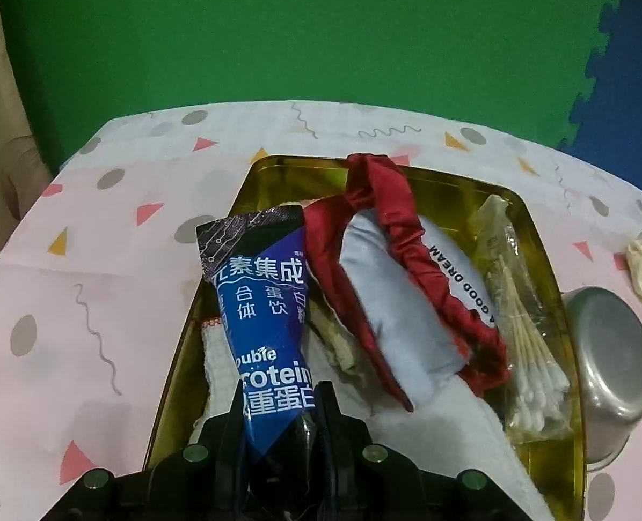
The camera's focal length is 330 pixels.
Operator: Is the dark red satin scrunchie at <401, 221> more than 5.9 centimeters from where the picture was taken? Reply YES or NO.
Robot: YES.
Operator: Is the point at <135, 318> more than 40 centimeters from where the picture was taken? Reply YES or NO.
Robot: NO.
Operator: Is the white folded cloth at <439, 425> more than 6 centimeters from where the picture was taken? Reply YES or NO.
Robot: YES.
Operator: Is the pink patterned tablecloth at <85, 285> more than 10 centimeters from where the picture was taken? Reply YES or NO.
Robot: YES.
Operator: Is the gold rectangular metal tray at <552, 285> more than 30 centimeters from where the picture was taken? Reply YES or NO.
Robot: NO.
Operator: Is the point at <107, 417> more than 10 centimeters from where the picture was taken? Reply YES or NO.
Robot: YES.
